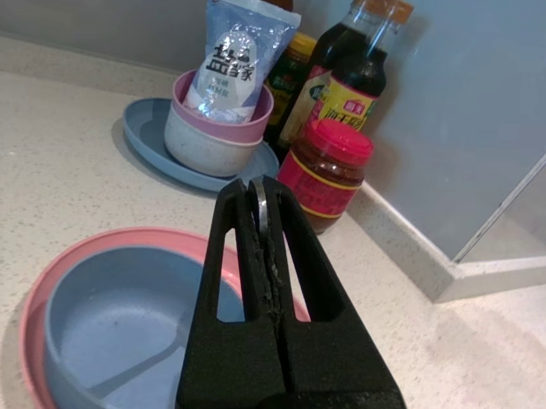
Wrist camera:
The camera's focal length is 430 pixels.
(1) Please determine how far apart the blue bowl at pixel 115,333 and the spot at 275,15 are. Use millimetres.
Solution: 382 mm
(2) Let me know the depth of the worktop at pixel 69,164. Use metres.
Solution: 0.411 m
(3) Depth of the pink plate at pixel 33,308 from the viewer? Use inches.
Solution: 9.6 in
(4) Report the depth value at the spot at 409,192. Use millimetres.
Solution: 540 mm
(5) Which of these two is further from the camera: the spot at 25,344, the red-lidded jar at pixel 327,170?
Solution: The red-lidded jar at pixel 327,170
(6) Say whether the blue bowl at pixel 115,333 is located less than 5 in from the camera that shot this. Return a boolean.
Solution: False
